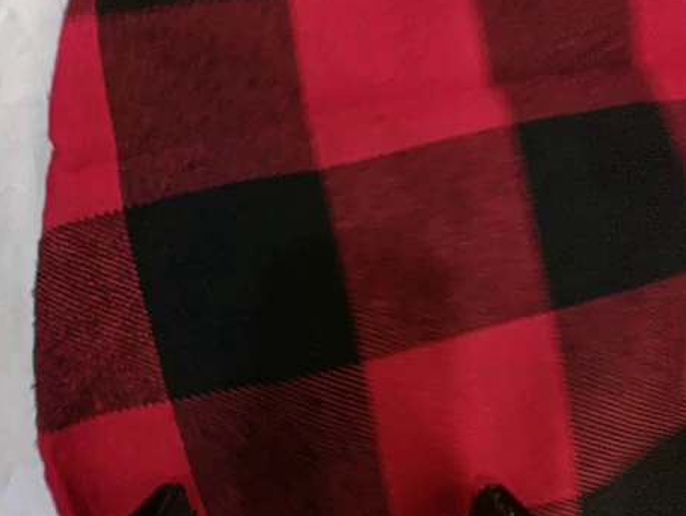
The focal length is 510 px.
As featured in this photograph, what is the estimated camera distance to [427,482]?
98mm

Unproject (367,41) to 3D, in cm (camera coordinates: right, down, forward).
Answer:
(0.5, -4.5, 10.1)

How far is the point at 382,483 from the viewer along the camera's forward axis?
9.9 cm

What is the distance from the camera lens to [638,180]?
10.0 centimetres

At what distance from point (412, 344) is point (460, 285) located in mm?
15

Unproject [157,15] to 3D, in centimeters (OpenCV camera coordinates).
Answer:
(-4.2, -5.5, 10.3)

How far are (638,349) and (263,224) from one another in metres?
0.09

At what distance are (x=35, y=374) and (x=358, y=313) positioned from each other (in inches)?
3.10

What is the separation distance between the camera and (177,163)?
10.3cm

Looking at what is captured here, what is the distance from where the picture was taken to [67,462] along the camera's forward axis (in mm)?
102

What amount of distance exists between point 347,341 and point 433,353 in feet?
0.06

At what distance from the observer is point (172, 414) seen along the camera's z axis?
100mm

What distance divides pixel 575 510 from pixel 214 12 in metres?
0.14

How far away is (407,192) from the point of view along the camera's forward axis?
101 mm

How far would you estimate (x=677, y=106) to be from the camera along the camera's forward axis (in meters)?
0.10

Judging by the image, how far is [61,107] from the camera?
0.348 ft

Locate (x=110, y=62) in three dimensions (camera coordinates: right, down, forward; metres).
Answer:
(-0.053, -0.045, 0.104)
